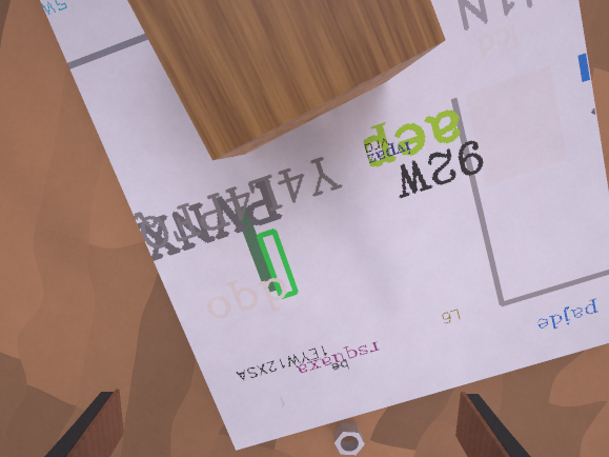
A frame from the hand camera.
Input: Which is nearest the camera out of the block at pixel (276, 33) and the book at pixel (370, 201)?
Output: the block
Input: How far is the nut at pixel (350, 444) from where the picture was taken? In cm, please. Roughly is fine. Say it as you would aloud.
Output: fifteen centimetres
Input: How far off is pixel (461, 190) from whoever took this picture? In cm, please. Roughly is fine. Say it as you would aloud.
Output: twelve centimetres
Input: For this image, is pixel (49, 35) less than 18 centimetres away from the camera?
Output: yes
